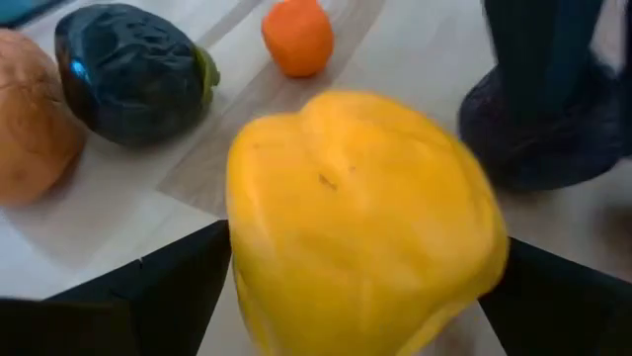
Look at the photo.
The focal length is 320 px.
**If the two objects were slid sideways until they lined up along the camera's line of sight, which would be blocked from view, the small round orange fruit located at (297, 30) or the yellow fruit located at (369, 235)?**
The small round orange fruit.

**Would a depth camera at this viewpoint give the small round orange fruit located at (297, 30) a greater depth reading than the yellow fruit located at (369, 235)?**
Yes.

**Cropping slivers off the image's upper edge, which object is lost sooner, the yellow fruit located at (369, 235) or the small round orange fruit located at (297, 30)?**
The small round orange fruit.

